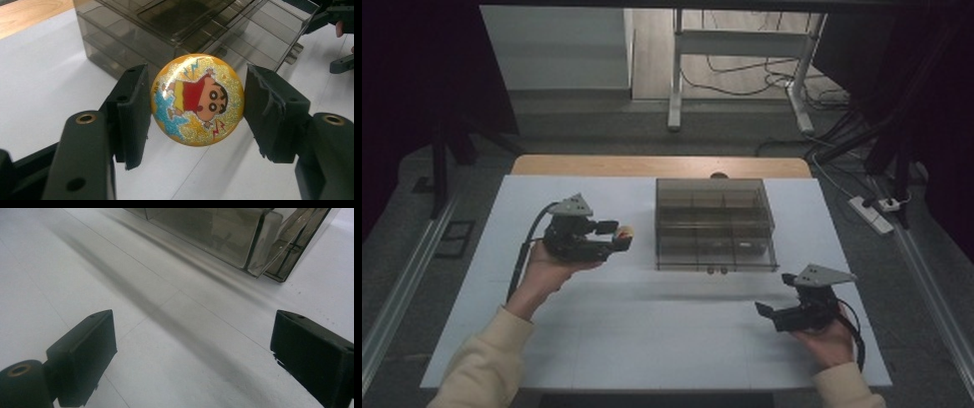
distance from camera to the round yellow glitter badge at pixel 197,100 = 9cm
camera range to the spot at pixel 235,149 = 25cm
lens-to-spot at pixel 18,48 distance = 29cm
range to the spot at pixel 26,16 = 35cm
range to the spot at pixel 9,98 = 25cm
range the round yellow glitter badge at pixel 197,100 to the spot at pixel 177,185 = 15cm
nearest to cam (the spot at pixel 60,132|the spot at pixel 298,22) = the spot at pixel 60,132
